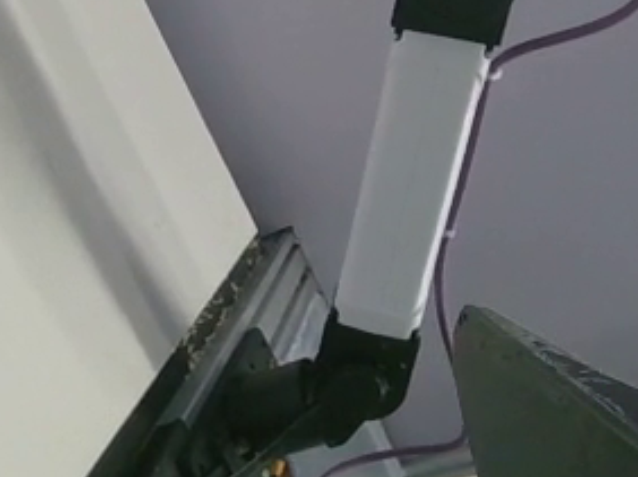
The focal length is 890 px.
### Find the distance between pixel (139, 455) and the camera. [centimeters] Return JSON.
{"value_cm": 52.5}

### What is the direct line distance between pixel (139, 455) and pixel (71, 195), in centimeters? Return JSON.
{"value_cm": 16.8}

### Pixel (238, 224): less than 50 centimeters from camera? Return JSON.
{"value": false}

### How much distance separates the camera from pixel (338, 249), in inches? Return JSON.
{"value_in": 36.8}

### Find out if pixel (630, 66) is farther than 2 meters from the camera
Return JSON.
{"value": false}

